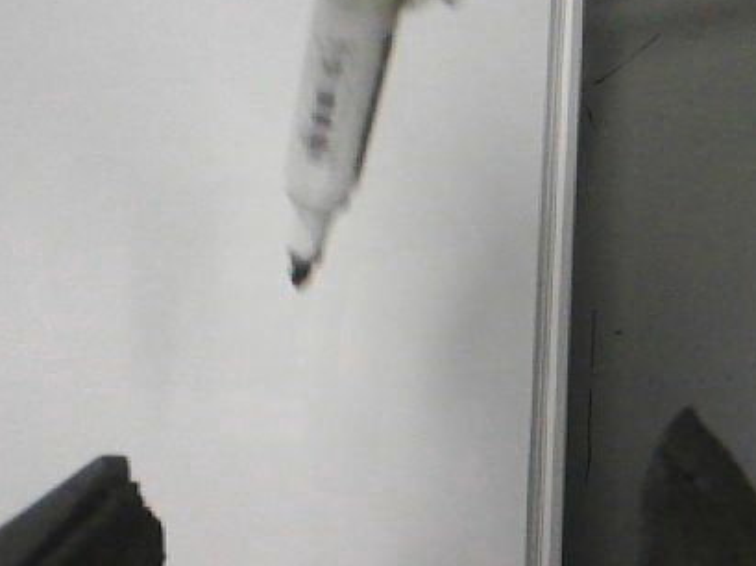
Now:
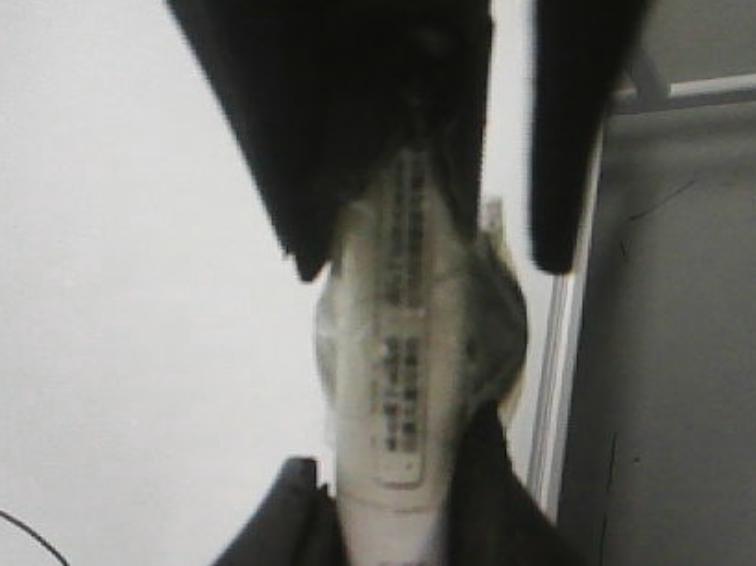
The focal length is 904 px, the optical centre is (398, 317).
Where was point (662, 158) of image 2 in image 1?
[625, 11]
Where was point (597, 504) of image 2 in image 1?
[583, 379]
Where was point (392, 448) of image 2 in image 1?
moved
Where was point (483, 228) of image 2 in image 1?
moved
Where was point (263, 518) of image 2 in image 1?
on the gripper
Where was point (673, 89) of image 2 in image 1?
out of view
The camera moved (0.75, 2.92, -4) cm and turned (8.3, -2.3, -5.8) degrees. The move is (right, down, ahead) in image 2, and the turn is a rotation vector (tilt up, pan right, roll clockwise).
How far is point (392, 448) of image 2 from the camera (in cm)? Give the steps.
In image 1: it moved, so can't triangulate
Depth by eye ≈ 10.4 cm
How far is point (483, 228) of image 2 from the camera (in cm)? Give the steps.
In image 1: it moved, so can't triangulate
Depth by eye ≈ 11.0 cm
